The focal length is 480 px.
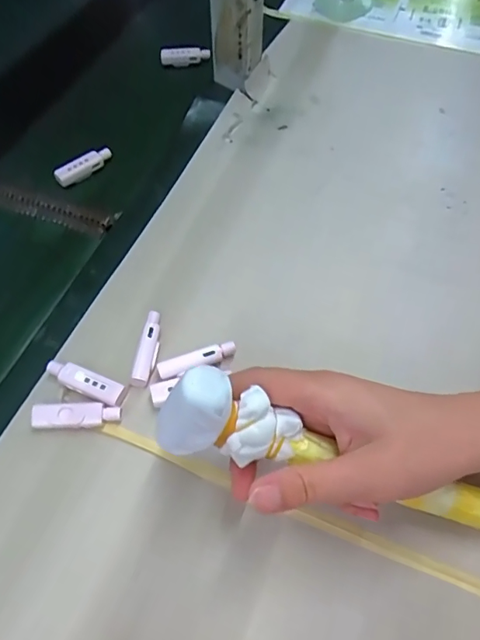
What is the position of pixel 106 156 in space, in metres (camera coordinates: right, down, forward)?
(-0.129, -0.158, 0.464)

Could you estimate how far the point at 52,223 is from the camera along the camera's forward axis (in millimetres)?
435

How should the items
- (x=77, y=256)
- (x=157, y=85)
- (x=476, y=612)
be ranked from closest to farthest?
(x=476, y=612) → (x=77, y=256) → (x=157, y=85)

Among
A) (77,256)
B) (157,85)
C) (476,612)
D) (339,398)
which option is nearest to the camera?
(339,398)

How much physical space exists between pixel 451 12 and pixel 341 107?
0.257 meters

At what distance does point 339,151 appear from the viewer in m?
0.468

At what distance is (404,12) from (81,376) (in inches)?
23.90

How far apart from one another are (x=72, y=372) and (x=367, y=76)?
451mm

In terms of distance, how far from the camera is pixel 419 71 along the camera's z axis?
0.528 metres

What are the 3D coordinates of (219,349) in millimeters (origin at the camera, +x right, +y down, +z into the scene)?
(-15, 21, 339)

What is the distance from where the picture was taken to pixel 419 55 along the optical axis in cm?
55.7

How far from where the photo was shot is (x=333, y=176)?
0.460m

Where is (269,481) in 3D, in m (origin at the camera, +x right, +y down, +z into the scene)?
(0.014, 0.078, 0.233)

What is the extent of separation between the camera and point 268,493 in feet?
0.759

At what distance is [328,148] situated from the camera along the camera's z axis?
1.543 feet

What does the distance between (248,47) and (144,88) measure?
137 millimetres

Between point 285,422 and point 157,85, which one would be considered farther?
point 157,85

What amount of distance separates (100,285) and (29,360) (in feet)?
0.261

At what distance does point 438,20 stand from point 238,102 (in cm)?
31.4

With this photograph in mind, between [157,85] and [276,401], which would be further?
[157,85]

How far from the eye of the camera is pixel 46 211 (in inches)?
17.22

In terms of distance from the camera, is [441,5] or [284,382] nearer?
[284,382]

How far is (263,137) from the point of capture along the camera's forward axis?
1.569 ft
